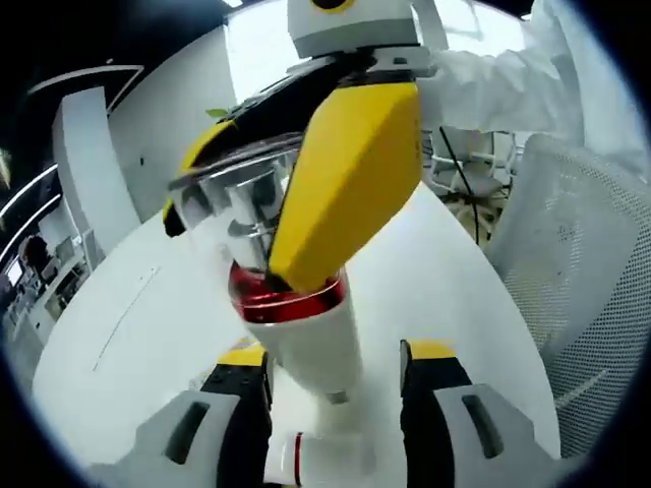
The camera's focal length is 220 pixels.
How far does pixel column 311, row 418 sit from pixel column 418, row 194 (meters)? 0.418 meters.
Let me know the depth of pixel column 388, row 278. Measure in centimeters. 23.6 centimeters.
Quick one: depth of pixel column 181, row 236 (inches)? 18.8 inches.
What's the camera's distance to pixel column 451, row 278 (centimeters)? 21.3 centimeters.
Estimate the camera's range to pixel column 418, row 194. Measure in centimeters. 41.0 centimeters.
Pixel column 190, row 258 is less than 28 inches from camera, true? Yes.
